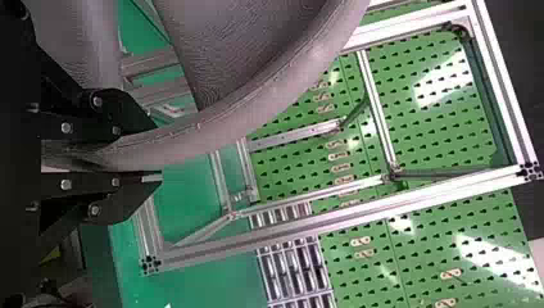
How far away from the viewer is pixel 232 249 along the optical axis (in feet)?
0.991

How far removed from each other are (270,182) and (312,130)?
0.901 ft

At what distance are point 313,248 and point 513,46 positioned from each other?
1.213m

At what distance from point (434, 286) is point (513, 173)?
0.993 metres

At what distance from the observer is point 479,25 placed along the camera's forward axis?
0.984ft

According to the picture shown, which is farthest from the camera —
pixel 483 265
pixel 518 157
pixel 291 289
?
pixel 483 265

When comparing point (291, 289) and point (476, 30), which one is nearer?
point (476, 30)

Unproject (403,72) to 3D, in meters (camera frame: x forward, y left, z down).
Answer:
(1.139, -0.538, -0.348)

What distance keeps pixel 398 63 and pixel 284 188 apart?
2.298 feet

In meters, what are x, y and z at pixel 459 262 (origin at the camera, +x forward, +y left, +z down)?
(1.068, -0.728, 0.413)

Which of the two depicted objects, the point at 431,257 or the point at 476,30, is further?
the point at 431,257

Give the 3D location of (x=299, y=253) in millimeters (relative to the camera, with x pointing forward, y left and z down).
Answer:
(960, -91, 336)

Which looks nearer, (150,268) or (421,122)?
(150,268)

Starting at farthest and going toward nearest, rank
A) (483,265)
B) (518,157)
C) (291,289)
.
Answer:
(483,265)
(291,289)
(518,157)

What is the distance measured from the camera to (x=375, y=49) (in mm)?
1154

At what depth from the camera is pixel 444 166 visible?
109.8 cm

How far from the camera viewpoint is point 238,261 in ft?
2.389

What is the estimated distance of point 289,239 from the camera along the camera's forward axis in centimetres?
29.9

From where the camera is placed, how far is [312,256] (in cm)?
95.6

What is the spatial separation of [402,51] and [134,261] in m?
1.223

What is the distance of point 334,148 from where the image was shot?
1131 mm

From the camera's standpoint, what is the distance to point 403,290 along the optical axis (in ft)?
3.519

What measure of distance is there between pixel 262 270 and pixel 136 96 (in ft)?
2.629
